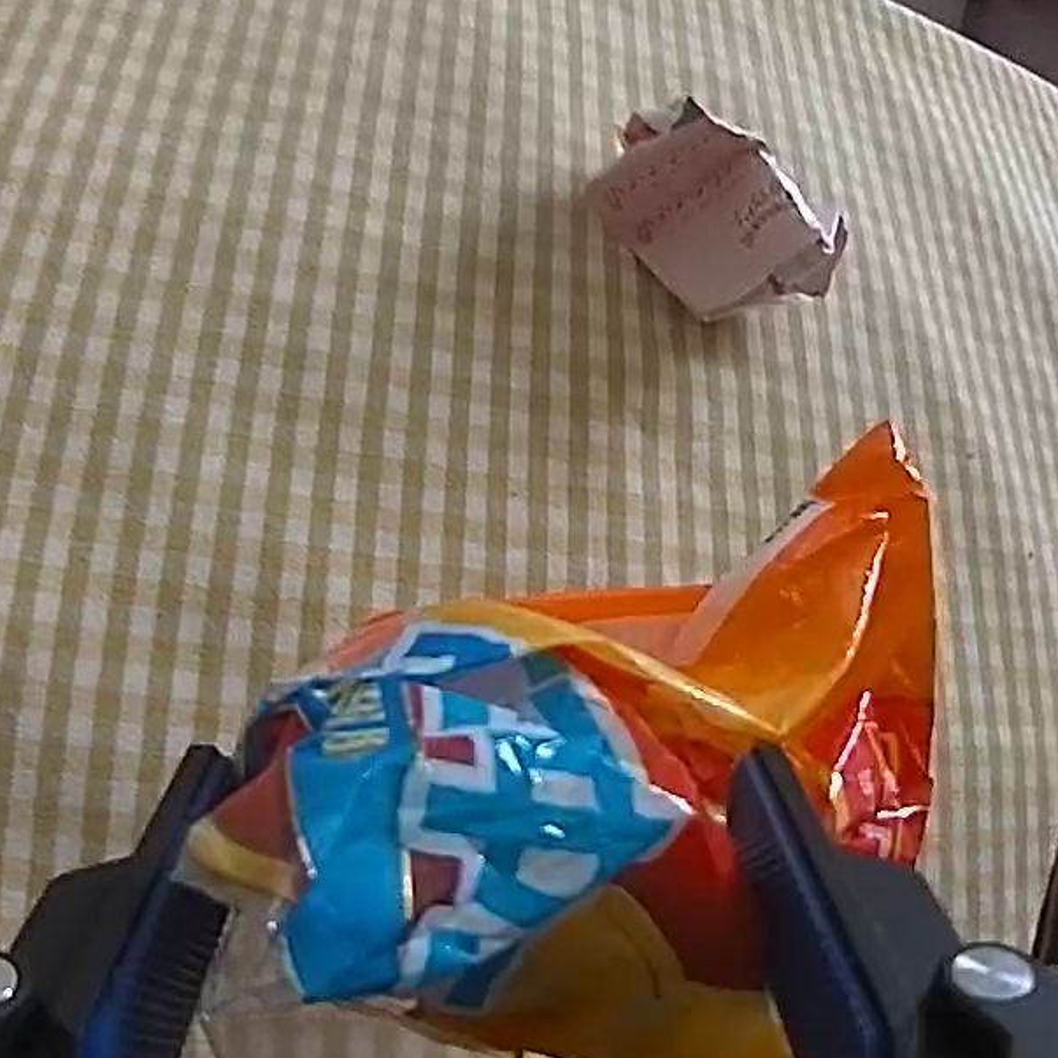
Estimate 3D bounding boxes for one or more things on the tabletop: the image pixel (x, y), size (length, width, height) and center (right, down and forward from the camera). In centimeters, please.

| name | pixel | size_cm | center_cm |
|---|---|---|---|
| crumpled paper | [700, 200] | [6.7, 3.9, 3.8] | [5.2, -8.2, 28.5] |

